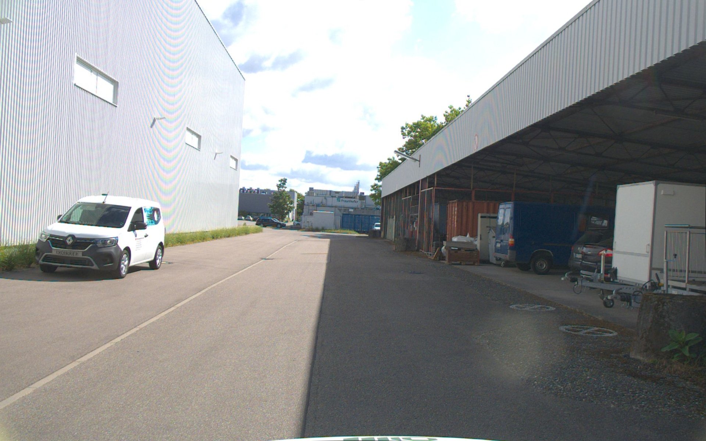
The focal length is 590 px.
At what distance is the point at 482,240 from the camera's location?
24.2 meters

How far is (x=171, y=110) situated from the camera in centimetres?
3373

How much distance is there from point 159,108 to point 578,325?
27.1 metres

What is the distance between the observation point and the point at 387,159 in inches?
2818

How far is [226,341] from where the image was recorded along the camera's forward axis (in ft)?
24.9

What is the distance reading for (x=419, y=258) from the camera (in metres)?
26.3

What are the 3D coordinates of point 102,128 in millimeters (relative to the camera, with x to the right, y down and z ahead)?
(-10378, -3423, 24035)

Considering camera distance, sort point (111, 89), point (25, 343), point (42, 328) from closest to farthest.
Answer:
point (25, 343)
point (42, 328)
point (111, 89)

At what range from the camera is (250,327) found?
27.9 feet

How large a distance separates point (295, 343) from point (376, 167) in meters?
62.9

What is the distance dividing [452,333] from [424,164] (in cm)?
2403

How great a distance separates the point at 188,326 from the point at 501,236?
1413 cm

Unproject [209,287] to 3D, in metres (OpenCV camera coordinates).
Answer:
(-3.37, 1.52, 13.44)

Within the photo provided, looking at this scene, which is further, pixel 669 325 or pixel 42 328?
pixel 42 328

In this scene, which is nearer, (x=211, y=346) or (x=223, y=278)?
(x=211, y=346)

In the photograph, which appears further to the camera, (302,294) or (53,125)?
(53,125)

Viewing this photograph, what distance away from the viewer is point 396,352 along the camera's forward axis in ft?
23.3

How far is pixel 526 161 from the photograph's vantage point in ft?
108

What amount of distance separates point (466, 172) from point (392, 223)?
14.7m

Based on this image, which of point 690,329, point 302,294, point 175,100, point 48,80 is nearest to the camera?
point 690,329

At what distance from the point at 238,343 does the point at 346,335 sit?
1471 mm

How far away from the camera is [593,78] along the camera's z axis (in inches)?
443

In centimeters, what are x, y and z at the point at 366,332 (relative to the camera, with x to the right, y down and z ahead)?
(11, 155, 830)
